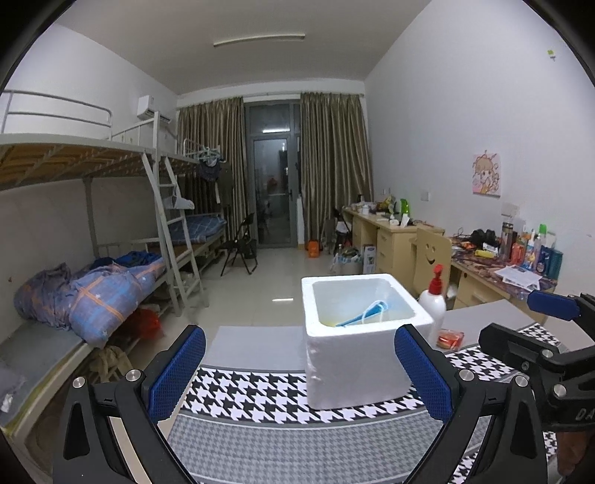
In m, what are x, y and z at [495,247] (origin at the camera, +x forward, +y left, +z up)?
(1.012, -1.189, 0.073)

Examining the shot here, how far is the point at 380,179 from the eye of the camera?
3239mm

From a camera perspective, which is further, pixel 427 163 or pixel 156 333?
pixel 427 163

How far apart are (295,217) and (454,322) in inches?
141.10

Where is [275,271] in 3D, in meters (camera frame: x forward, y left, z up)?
(2.991, 0.307, -0.154)

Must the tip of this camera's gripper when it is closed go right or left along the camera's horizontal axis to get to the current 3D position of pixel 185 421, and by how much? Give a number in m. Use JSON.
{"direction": "left", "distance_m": 0.183}

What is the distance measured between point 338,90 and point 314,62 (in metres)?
0.77

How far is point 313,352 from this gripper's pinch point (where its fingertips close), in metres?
0.16

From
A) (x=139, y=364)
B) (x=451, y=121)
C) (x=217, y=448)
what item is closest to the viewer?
(x=217, y=448)

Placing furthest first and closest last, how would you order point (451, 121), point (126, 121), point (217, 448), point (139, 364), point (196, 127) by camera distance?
point (196, 127) > point (126, 121) > point (451, 121) > point (139, 364) > point (217, 448)

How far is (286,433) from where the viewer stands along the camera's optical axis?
267 millimetres

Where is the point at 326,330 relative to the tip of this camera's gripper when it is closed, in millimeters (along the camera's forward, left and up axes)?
(139, -34, -51)

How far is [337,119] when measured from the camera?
3.31 m

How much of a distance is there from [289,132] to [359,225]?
2119 millimetres

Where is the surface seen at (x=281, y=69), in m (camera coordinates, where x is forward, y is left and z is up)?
(2.745, 0.282, 3.055)

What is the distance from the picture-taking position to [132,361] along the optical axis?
1239 mm

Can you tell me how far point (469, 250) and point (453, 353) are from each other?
1017 millimetres

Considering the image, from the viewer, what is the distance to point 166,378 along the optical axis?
7.0 cm

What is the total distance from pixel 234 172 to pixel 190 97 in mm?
1841

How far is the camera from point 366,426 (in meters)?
0.27

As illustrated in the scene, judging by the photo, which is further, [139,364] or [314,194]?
[314,194]

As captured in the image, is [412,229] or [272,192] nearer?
[412,229]

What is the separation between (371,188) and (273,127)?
6.548 ft

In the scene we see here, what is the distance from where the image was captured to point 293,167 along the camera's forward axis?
3.69 metres

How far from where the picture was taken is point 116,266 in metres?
1.10

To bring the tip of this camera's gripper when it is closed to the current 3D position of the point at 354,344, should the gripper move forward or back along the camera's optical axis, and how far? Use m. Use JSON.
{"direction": "forward", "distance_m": 0.133}

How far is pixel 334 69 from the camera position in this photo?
2.77 m
